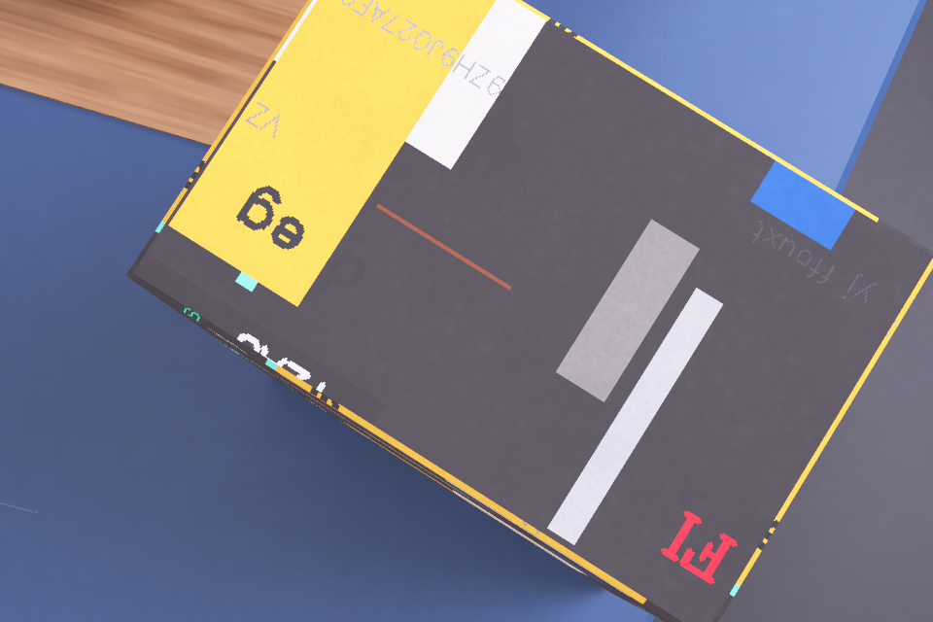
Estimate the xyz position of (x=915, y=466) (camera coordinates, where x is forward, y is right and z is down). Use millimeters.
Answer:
(1208, 319, 110)

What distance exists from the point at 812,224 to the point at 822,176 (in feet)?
0.579

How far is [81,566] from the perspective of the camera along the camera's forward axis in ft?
1.290

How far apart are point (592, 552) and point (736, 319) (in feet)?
0.121

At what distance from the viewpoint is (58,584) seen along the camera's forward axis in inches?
15.46

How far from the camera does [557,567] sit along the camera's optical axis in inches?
15.47

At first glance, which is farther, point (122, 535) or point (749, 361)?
point (122, 535)

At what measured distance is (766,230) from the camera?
232 mm

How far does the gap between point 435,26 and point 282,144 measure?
0.088ft

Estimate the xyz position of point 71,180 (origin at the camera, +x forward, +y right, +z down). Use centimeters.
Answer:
(40.4, -9.4, -3.1)

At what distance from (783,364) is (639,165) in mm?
33

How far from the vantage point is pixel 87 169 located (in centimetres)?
40.5

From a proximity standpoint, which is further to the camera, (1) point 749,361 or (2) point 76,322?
(2) point 76,322

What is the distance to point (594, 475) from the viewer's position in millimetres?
228

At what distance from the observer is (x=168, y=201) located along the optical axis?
0.404 m

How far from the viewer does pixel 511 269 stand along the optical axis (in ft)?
0.760

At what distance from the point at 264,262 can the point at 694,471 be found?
0.065 meters

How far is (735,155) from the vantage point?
0.233 meters

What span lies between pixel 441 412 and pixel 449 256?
2.1cm

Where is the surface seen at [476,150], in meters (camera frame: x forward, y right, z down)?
(0.234, 0.001, -0.022)

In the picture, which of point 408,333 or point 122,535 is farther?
point 122,535
